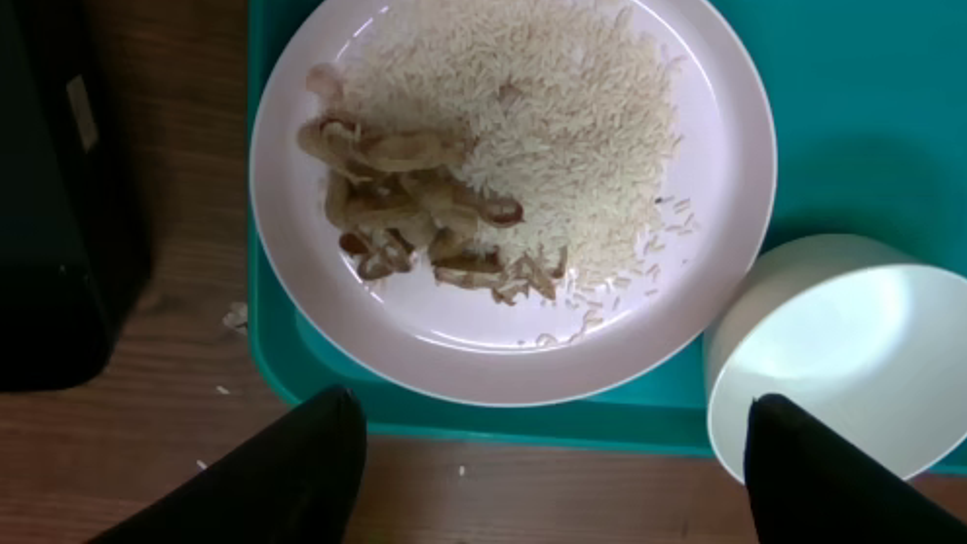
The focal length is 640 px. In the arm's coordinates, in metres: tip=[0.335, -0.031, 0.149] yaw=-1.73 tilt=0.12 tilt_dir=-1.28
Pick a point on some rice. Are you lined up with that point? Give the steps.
Rice: pixel (505, 59)
Spot straight below the gripper: (515, 139)
Offset right in the image ~ -0.002 m
Offset up in the image ~ 0.026 m
Image right, in the arm's axes = (cos(yaw), sin(yaw)) = (cos(-1.73), sin(-1.73)) = (-0.159, -0.987)
Image up, in the arm's axes = (-sin(yaw), cos(yaw)) = (0.987, -0.159)
Move = offset right * image right + offset up * image up = -0.002 * (-0.159, -0.987) + 0.026 * (0.987, -0.159) = (0.026, -0.002) m
New position = tip + move = (0.335, -0.031) + (0.026, -0.002) = (0.361, -0.033) m
Distance to move = sqrt(0.026**2 + (-0.002)**2) = 0.026 m
Lined up (within 0.02 m)? 0.026 >= 0.02, so no
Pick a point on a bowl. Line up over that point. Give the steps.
Bowl: pixel (860, 332)
Spot straight below the gripper: (515, 139)
Offset right in the image ~ 0.156 m
Offset up in the image ~ -0.101 m
Image right, in the arm's axes = (cos(yaw), sin(yaw)) = (cos(-1.73), sin(-1.73)) = (-0.159, -0.987)
Image up, in the arm's axes = (-sin(yaw), cos(yaw)) = (0.987, -0.159)
Move = offset right * image right + offset up * image up = 0.156 * (-0.159, -0.987) + (-0.101) * (0.987, -0.159) = (-0.124, -0.138) m
New position = tip + move = (0.335, -0.031) + (-0.124, -0.138) = (0.211, -0.169) m
Distance to move = sqrt((-0.124)**2 + (-0.138)**2) = 0.186 m
Already lined up (within 0.02 m)? 0.186 >= 0.02, so no
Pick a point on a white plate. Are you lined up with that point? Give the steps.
White plate: pixel (480, 351)
Spot straight below the gripper: (515, 139)
Offset right in the image ~ -0.016 m
Offset up in the image ~ -0.098 m
Image right, in the arm's axes = (cos(yaw), sin(yaw)) = (cos(-1.73), sin(-1.73)) = (-0.159, -0.987)
Image up, in the arm's axes = (-sin(yaw), cos(yaw)) = (0.987, -0.159)
Move = offset right * image right + offset up * image up = -0.016 * (-0.159, -0.987) + (-0.098) * (0.987, -0.159) = (-0.094, 0.031) m
New position = tip + move = (0.335, -0.031) + (-0.094, 0.031) = (0.241, 0.000) m
Distance to move = sqrt((-0.094)**2 + 0.031**2) = 0.099 m
Lined up (within 0.02 m)? 0.099 >= 0.02, so no
